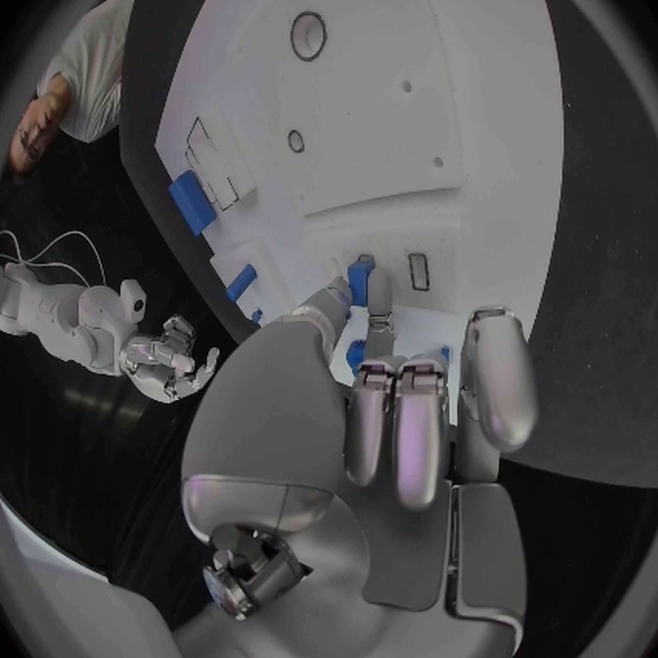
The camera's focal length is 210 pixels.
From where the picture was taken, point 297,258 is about 18.9 cm away.
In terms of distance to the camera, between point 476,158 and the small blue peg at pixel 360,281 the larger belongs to the small blue peg at pixel 360,281.
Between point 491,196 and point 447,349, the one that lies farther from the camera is point 447,349.
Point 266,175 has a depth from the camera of 14.7 cm.
